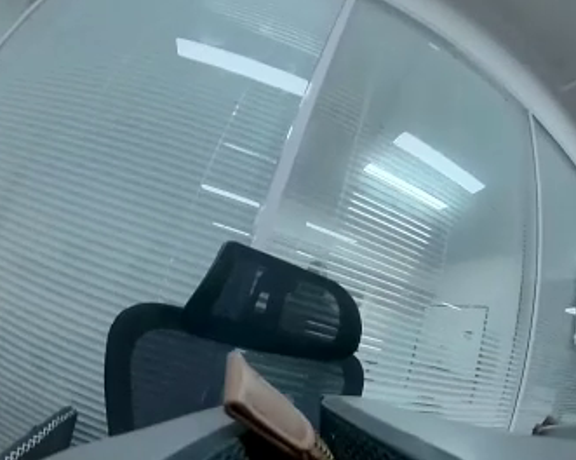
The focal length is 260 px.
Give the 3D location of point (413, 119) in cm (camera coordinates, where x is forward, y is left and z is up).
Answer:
(79.8, -40.6, 37.7)

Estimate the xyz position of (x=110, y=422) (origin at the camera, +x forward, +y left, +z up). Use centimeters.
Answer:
(27.4, 25.8, -26.0)

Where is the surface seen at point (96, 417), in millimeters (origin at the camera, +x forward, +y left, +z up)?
(416, 426, -386)

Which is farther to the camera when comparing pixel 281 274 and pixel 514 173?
pixel 514 173

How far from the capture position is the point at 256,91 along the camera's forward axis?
0.685 metres

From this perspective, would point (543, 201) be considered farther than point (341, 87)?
Yes

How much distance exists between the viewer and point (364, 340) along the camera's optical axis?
23.25 inches

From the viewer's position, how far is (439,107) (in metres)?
0.853

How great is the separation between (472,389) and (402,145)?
32.03 inches

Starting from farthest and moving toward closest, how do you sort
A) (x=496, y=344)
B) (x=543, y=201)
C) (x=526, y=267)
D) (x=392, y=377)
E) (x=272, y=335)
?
(x=543, y=201), (x=526, y=267), (x=496, y=344), (x=392, y=377), (x=272, y=335)

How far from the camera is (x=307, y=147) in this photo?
0.677 metres

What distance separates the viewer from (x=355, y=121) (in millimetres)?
735

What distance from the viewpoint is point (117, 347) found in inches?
12.66

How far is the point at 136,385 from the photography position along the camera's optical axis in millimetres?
319

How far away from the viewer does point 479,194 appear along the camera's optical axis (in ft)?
2.637

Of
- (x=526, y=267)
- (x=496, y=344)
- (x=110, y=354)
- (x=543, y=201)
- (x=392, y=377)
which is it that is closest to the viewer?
(x=110, y=354)

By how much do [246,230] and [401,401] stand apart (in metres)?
0.602

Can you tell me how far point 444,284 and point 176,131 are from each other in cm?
83.1

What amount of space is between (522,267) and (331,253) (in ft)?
2.720

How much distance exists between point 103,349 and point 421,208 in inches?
34.87

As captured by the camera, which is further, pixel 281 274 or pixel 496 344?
pixel 496 344

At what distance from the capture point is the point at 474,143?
0.859m

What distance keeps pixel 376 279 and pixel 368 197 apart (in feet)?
0.718
